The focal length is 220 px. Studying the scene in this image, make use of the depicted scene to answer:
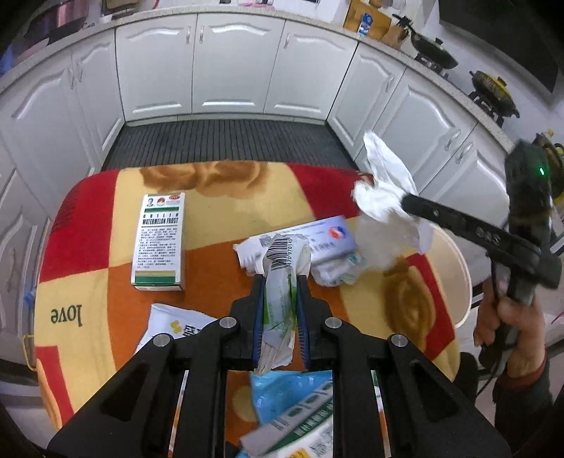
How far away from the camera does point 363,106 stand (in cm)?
101.6

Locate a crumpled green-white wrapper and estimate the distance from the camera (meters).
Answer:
[282,282], 0.110 meters

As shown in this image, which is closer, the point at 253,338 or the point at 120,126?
the point at 253,338

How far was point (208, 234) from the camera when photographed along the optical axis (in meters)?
0.232

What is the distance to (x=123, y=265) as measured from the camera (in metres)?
0.190

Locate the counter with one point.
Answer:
[335, 28]

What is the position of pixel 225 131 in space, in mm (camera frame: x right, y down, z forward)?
(-316, -586, 1172)

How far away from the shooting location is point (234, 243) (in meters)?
0.235

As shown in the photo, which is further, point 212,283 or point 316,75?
point 316,75

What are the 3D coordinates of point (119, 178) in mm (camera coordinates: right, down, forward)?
(-229, -75, 245)

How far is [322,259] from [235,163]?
18.4cm

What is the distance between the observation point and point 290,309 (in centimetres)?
10.5

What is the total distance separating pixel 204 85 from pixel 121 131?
1.996ft

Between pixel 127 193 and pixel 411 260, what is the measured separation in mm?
413

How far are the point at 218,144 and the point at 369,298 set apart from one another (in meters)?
1.120

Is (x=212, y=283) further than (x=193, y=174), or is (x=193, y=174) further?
(x=193, y=174)

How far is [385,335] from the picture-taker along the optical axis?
0.211 meters

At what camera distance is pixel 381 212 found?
19.1 cm

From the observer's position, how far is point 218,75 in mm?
965
